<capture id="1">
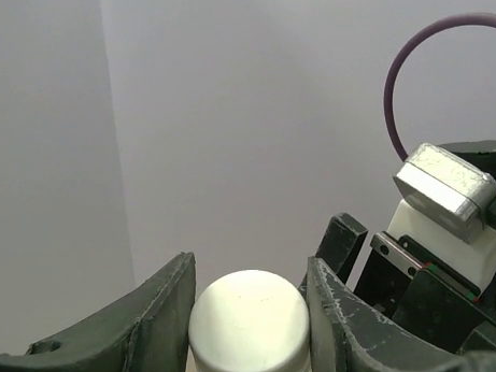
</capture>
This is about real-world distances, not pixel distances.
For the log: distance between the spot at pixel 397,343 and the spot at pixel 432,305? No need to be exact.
150mm
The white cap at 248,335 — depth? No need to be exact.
123mm
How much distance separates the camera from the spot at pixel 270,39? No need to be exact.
735mm
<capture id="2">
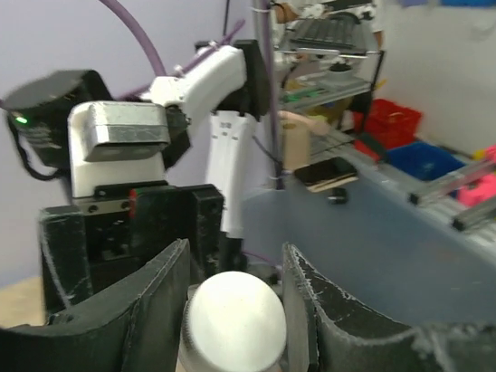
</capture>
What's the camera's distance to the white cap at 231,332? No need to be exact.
117mm
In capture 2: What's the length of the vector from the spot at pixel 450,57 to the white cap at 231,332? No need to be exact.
2696mm
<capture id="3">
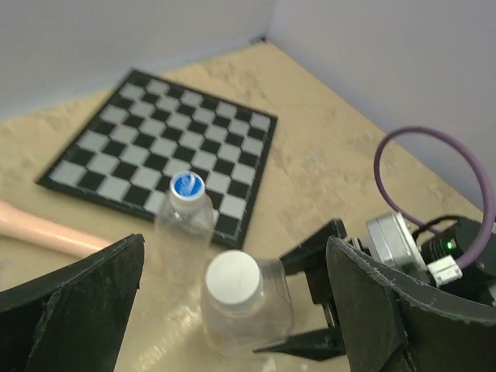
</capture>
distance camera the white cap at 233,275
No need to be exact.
220mm
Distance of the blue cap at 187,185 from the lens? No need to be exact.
277mm
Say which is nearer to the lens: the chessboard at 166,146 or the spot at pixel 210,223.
the spot at pixel 210,223
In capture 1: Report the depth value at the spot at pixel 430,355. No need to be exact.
68mm
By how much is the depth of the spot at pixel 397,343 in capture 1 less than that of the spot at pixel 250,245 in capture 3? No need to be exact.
415mm
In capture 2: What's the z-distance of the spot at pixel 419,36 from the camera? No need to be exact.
2432mm
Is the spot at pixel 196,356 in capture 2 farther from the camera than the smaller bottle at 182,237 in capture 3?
no
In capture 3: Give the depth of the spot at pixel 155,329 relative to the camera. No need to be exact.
393mm
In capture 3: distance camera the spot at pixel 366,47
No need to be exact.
712mm
